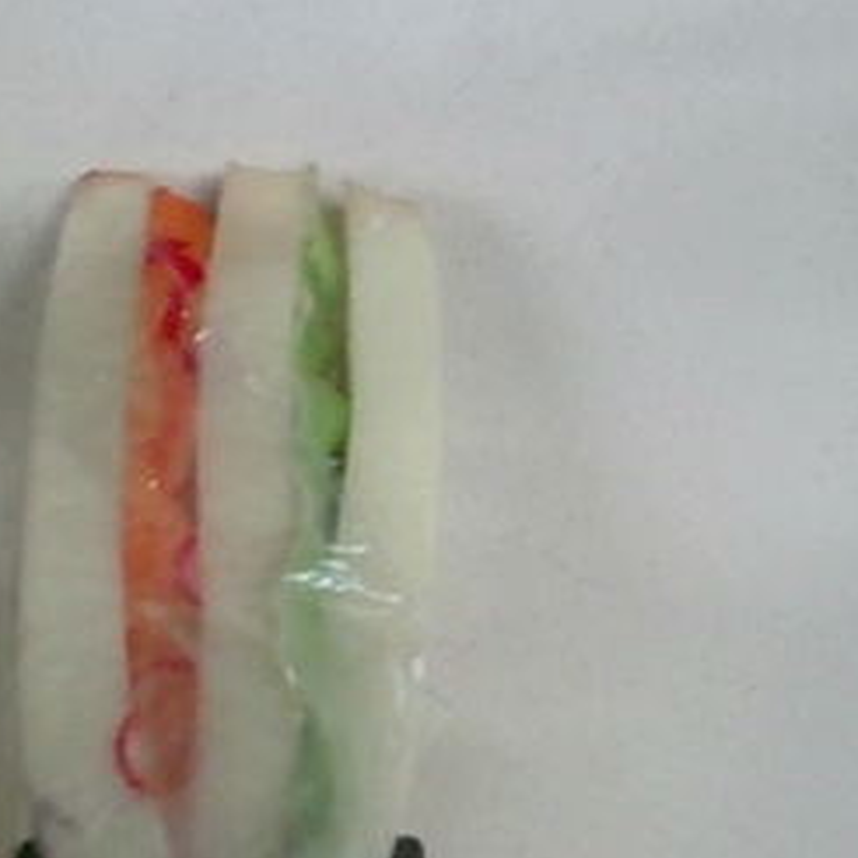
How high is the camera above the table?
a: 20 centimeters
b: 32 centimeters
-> a
